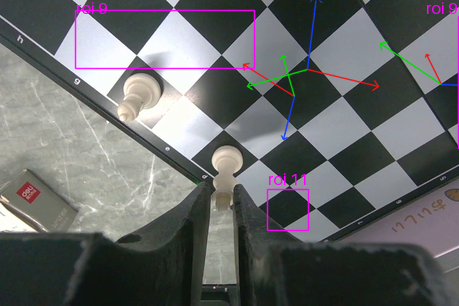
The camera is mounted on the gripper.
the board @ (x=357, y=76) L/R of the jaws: Right
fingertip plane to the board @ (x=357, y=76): 4.5 centimeters
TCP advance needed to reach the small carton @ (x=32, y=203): 1.8 centimeters
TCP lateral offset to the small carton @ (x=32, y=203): 14.3 centimeters to the left
